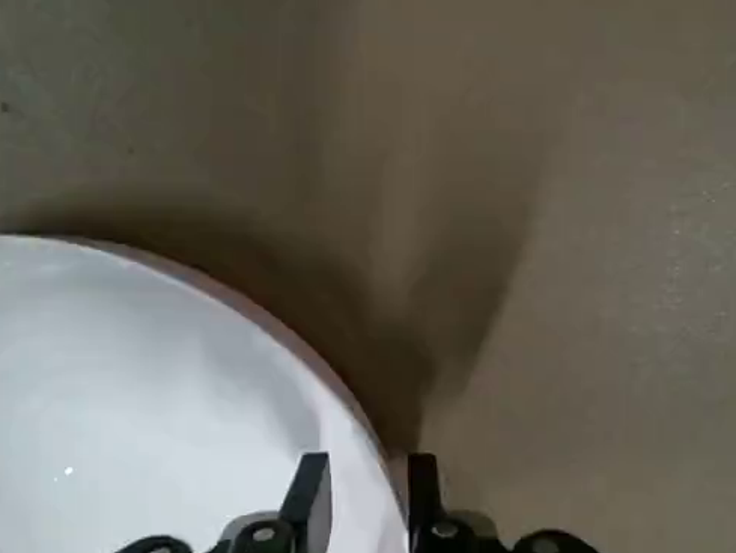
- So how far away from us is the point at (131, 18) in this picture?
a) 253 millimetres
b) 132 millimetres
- b) 132 millimetres
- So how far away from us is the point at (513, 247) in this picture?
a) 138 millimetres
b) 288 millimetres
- a) 138 millimetres
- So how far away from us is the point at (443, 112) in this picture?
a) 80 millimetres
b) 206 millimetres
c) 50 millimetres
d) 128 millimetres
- d) 128 millimetres
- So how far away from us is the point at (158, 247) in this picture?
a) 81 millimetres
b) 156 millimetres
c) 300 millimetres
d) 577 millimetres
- b) 156 millimetres
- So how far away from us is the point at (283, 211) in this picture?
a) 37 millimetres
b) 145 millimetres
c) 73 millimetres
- b) 145 millimetres
